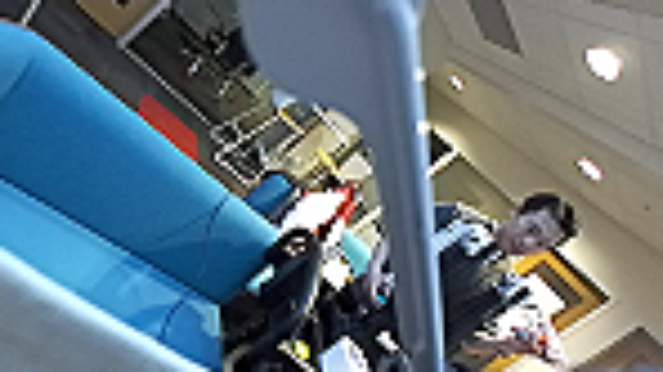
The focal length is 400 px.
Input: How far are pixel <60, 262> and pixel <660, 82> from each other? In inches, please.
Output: Roughly 114.0 inches.
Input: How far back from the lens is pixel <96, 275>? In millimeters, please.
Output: Roughly 1138 millimeters.
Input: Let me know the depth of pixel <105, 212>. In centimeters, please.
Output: Roughly 121.3 centimeters.
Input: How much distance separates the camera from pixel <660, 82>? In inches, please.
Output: Roughly 86.8 inches.
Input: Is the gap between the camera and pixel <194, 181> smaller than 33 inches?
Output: No.
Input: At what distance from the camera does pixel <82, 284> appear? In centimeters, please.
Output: Roughly 108.0 centimeters.
